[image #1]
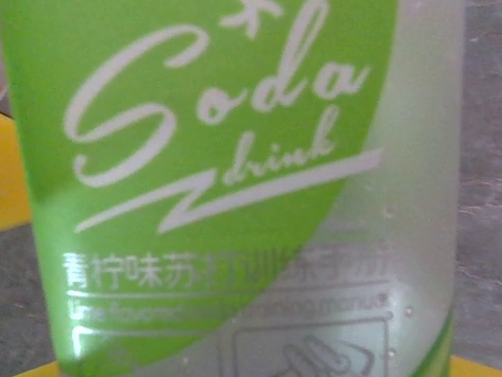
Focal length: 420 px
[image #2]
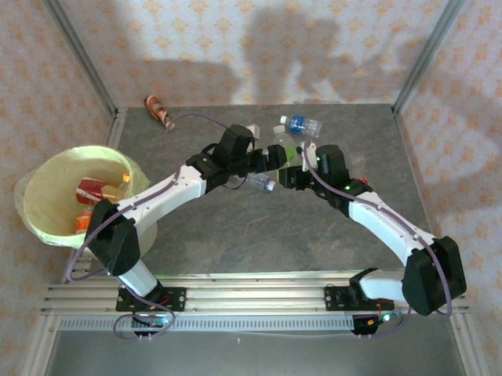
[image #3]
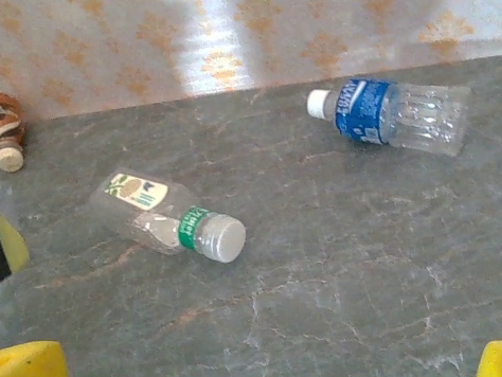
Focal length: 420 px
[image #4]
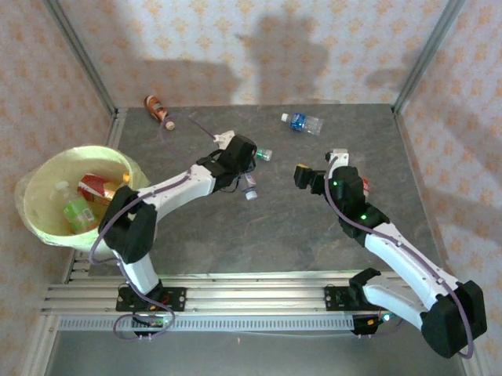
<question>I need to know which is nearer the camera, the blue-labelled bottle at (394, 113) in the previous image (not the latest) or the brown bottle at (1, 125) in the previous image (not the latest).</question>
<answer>blue-labelled bottle</answer>
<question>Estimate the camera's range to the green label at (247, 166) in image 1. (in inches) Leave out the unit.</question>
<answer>2</answer>
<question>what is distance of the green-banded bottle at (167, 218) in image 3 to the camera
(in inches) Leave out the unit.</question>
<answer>15</answer>
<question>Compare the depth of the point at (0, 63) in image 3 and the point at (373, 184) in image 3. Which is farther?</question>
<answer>point at (0, 63) in image 3</answer>
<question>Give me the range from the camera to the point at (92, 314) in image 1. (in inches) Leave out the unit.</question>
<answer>2</answer>
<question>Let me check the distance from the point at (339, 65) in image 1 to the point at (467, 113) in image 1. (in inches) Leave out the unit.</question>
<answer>11</answer>
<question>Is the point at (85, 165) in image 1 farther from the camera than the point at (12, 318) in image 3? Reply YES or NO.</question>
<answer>NO</answer>
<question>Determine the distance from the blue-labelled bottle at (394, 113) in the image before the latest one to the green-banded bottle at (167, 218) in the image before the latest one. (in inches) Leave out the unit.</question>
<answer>9</answer>
